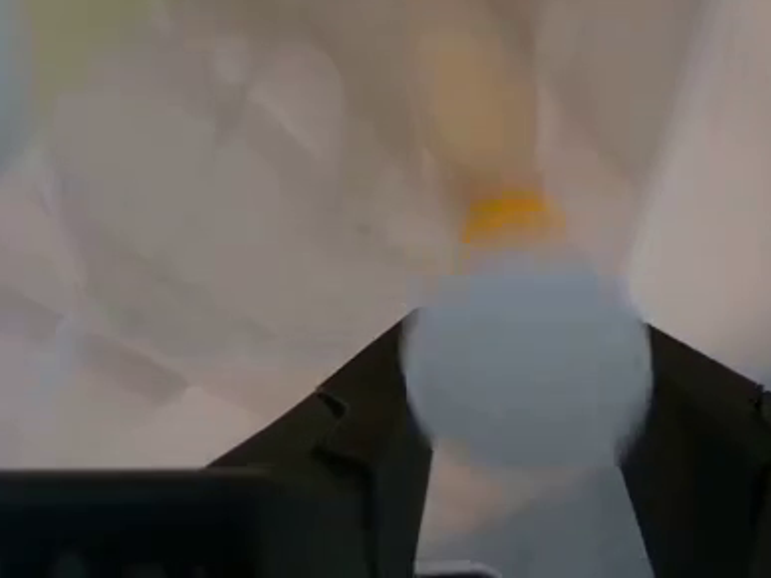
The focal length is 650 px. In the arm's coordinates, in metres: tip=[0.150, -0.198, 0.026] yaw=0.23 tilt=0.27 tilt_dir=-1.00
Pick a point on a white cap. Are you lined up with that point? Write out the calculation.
White cap: at (526, 357)
Going straight down, the gripper lands at: (501, 215)
Offset right in the picture ~ -0.006 m (as if seen from straight overhead; perspective puts the point's pixel right of the landing spot)
Offset up in the picture ~ 0.023 m (as if seen from straight overhead; perspective puts the point's pixel below the landing spot)
Picture right, in the arm's axes = (cos(yaw), sin(yaw)) = (cos(0.23), sin(0.23)) = (0.974, 0.228)
Picture up, in the arm's axes = (-sin(yaw), cos(yaw)) = (-0.228, 0.974)
Move = offset right * picture right + offset up * picture up = -0.006 * (0.974, 0.228) + 0.023 * (-0.228, 0.974) = (-0.011, 0.021) m
Goal = tip + move = (0.150, -0.198) + (-0.011, 0.021) = (0.139, -0.177) m
Distance to move = sqrt((-0.011)**2 + 0.021**2) = 0.024 m
Lined up (within 0.02 m)? 0.024 >= 0.02, so no
